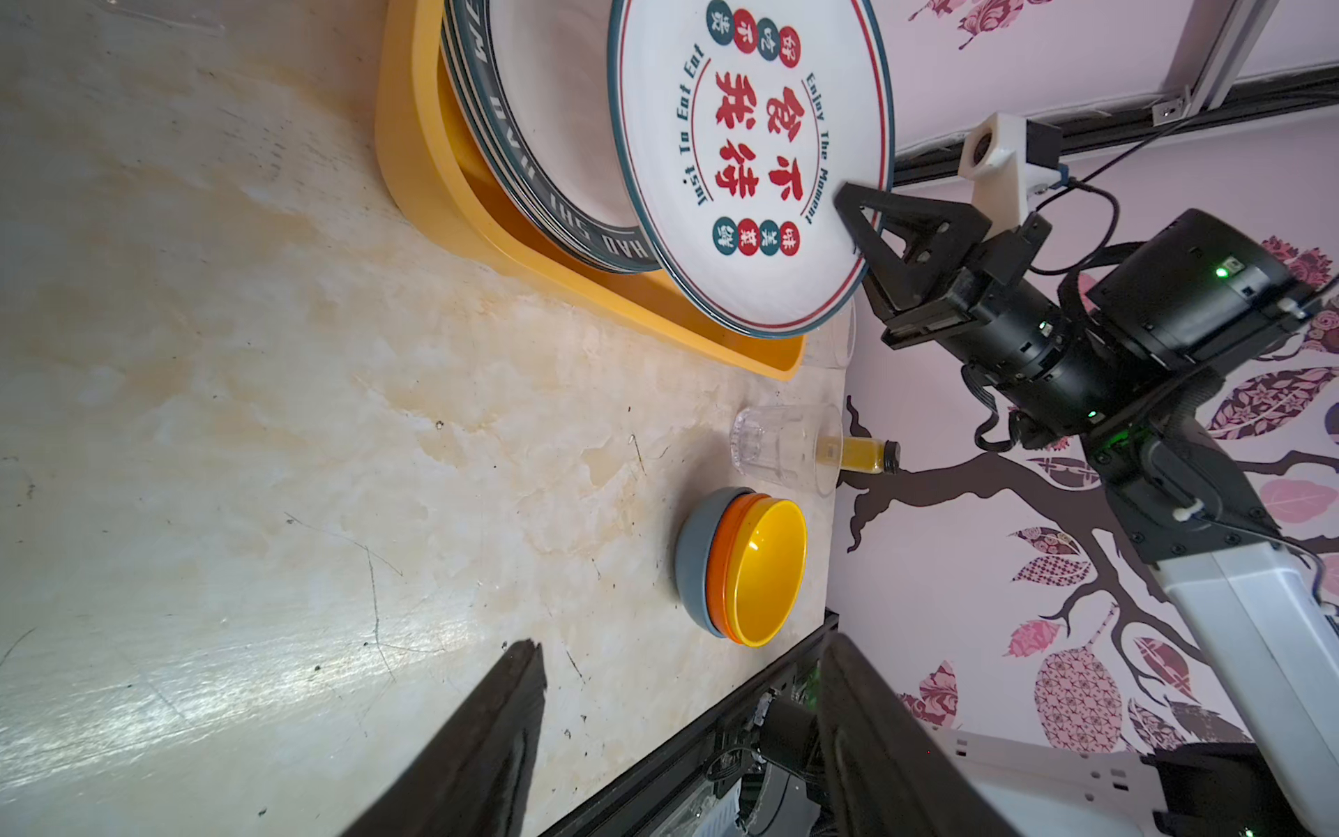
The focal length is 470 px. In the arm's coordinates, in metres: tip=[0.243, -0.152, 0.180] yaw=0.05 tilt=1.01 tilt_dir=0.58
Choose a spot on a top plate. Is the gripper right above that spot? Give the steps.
Top plate: at (750, 102)
Where the gripper would land: (335, 527)
Offset right in the image ≈ 0.149 m
Offset up in the image ≈ 0.193 m
Image right, in the arm's axes = (cos(yaw), sin(yaw)) = (cos(0.05), sin(0.05)) = (0.999, 0.050)
Image up, in the arm's axes = (-sin(yaw), cos(yaw)) = (-0.050, 0.999)
Move = offset right · image right + offset up · image up = 0.149 · (0.999, 0.050) + 0.193 · (-0.050, 0.999) = (0.139, 0.200) m
New position = tip + move = (0.243, -0.152) + (0.139, 0.200) = (0.382, 0.048) m
Length of the move = √(0.139² + 0.200²) = 0.244 m
Lined up (within 0.02 m)? 0.244 ≥ 0.02, so no
